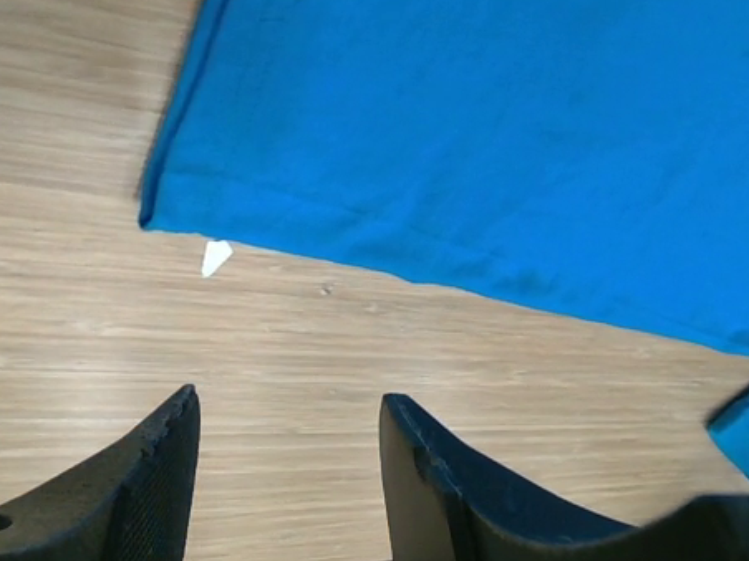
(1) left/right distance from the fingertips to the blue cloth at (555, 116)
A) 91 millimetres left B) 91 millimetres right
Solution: B
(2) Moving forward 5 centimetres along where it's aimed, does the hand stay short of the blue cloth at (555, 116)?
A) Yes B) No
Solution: A
